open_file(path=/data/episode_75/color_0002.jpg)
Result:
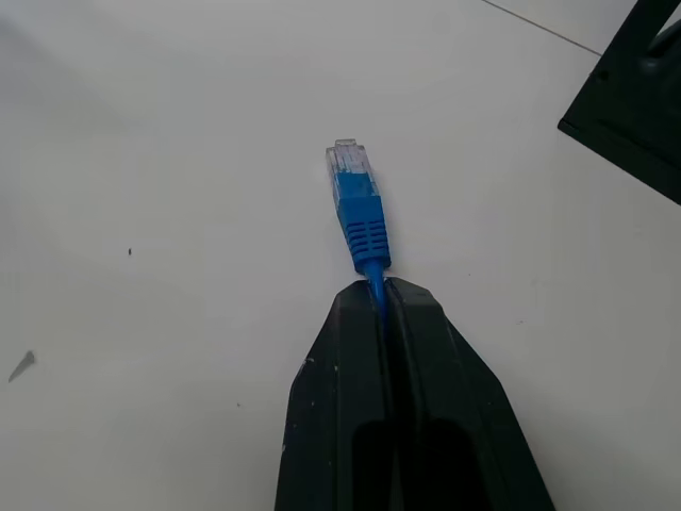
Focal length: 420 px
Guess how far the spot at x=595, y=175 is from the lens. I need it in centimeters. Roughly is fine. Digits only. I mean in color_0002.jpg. 15
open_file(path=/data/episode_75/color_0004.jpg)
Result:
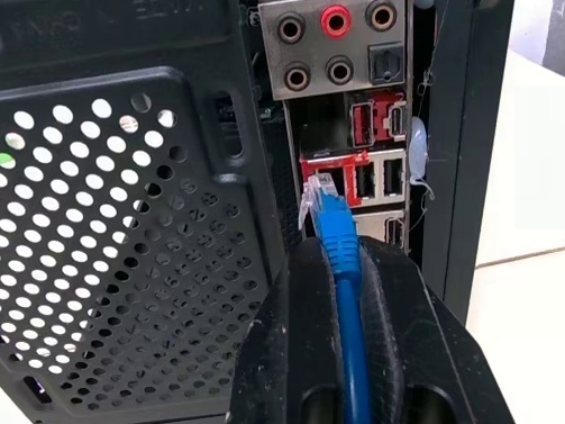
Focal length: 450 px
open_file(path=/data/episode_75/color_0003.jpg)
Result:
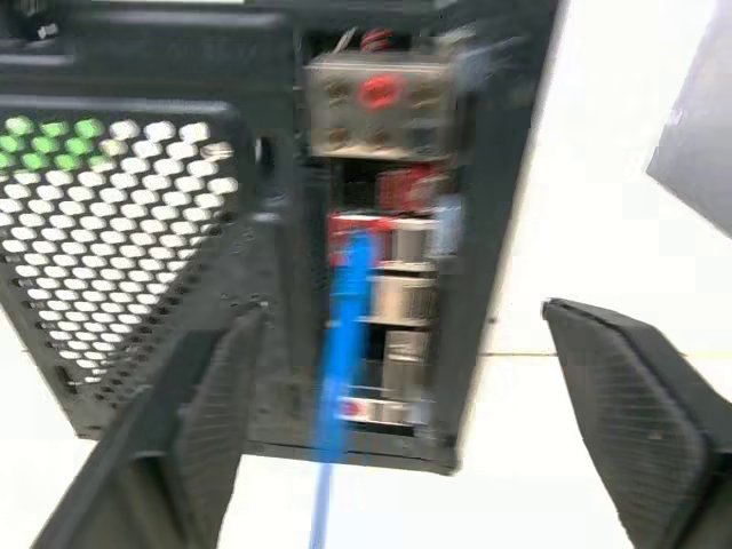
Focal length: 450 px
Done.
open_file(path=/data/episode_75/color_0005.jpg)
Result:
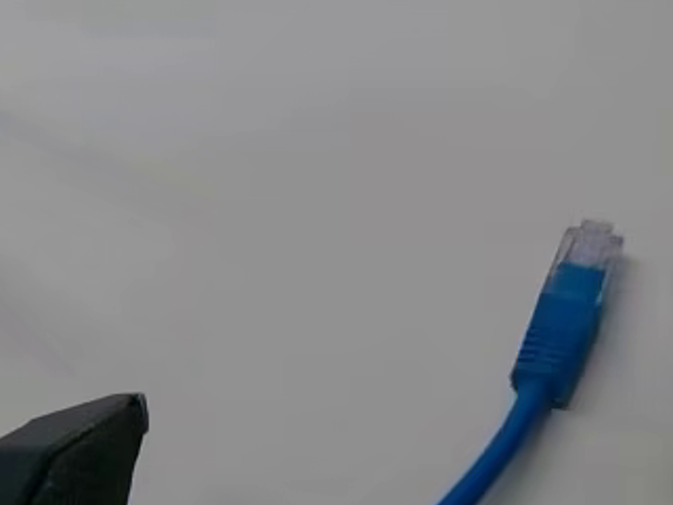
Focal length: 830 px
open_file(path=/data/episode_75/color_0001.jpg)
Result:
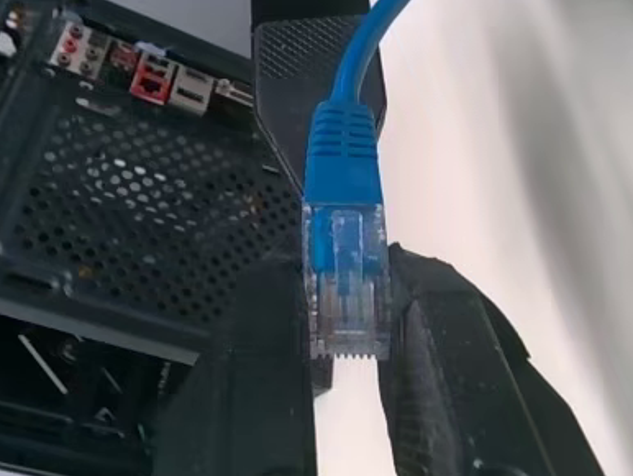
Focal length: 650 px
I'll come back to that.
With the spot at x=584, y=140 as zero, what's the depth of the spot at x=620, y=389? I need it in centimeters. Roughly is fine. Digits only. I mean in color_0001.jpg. -4
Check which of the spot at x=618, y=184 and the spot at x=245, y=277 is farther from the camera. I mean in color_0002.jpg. spot at x=618, y=184
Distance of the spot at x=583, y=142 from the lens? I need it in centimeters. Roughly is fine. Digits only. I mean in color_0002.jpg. 15
